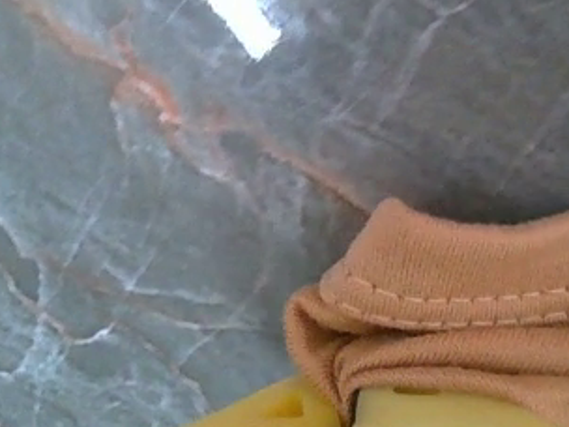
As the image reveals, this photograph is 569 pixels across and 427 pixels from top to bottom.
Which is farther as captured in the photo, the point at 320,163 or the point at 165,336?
the point at 165,336

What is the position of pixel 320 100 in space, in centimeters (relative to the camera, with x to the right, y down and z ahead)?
(0.4, -1.3, 8.3)

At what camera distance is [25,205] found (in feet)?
0.339

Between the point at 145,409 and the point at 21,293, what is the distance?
2.5 centimetres

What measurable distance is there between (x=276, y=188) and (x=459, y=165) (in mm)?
23

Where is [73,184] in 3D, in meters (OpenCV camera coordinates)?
(-0.028, -0.004, 0.099)

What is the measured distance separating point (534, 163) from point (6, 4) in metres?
0.065

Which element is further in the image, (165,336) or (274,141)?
(165,336)

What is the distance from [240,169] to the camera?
0.091 metres

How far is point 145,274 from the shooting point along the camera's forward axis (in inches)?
4.08

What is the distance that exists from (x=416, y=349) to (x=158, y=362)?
45mm

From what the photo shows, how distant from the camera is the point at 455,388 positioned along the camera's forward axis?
78 millimetres

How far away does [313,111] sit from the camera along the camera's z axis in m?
0.084

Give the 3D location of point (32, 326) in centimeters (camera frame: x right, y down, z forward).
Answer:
(-3.7, 1.6, 11.5)

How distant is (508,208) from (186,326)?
0.048 meters

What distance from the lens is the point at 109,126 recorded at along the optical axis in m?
0.093

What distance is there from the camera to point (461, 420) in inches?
2.79

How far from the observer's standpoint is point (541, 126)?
0.254ft

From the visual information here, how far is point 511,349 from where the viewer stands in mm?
78

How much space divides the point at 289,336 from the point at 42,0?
0.050 m
